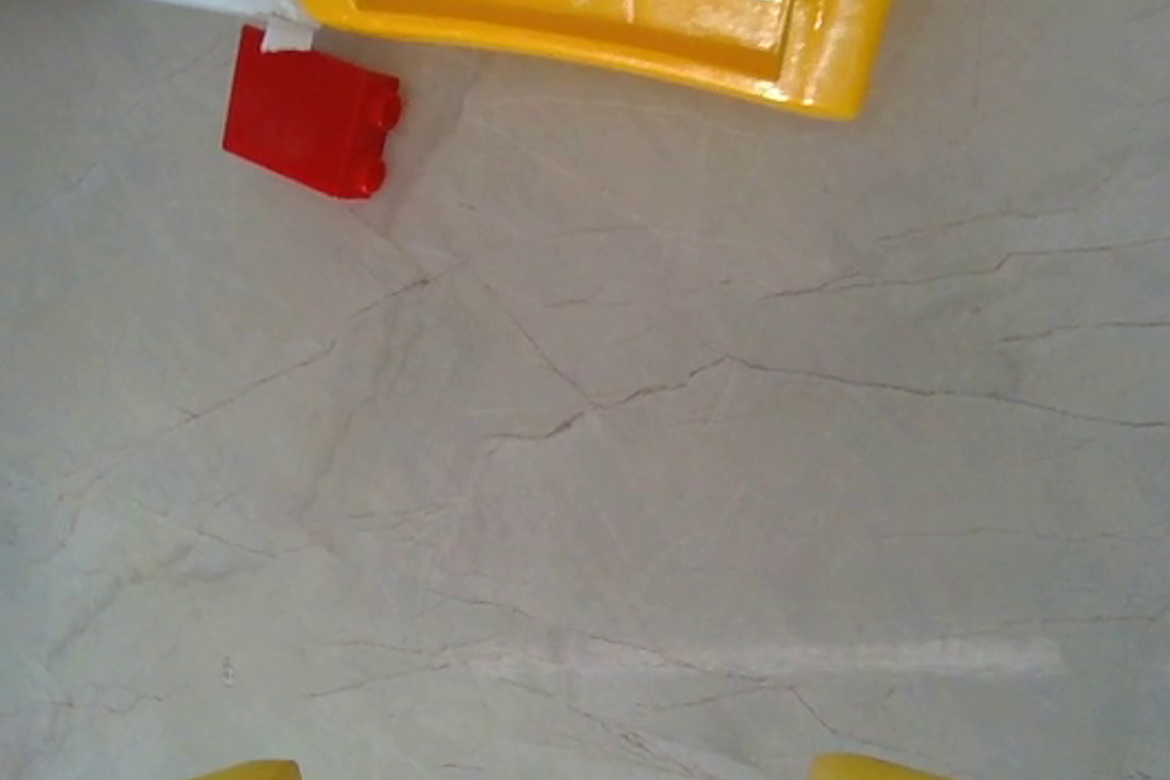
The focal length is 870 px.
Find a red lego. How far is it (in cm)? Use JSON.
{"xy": [311, 115], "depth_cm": 21.3}
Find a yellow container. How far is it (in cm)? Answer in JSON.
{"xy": [765, 23], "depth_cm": 14.9}
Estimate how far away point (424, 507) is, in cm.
25.1
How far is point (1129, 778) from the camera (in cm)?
19.6
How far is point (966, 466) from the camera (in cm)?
19.2
